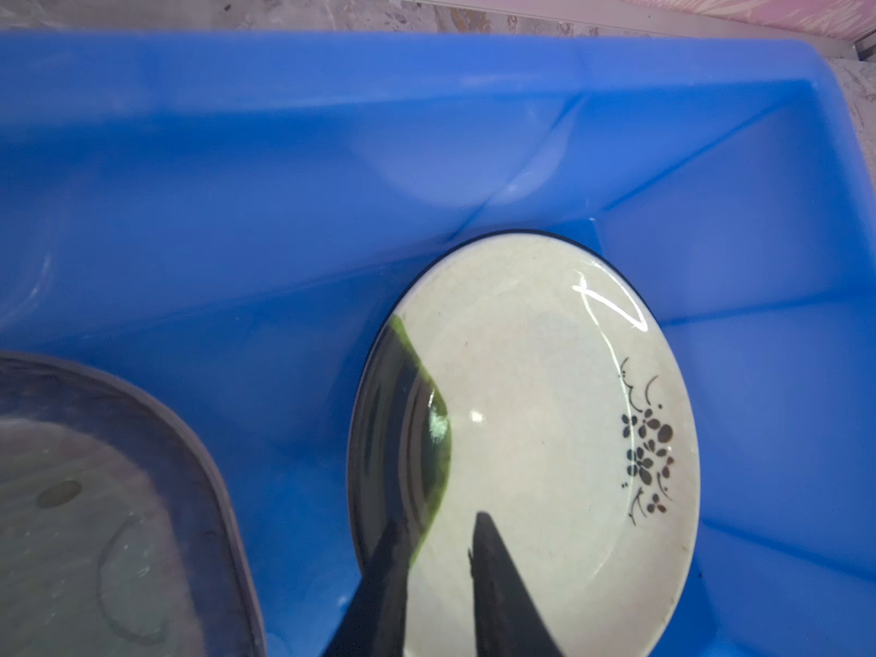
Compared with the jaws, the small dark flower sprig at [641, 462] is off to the right.
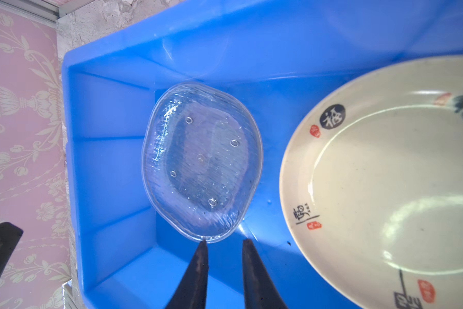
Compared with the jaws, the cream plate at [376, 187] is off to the right.
